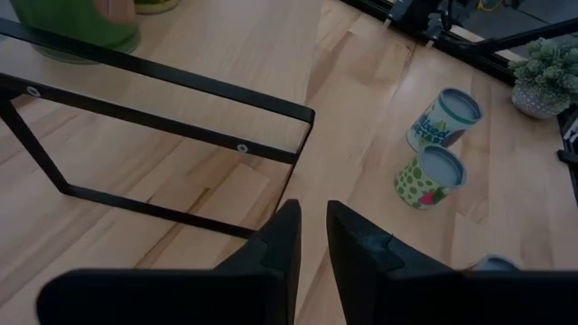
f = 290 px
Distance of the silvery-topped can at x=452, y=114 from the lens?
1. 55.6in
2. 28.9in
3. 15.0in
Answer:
3.
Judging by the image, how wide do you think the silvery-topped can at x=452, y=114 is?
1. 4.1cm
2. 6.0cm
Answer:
2.
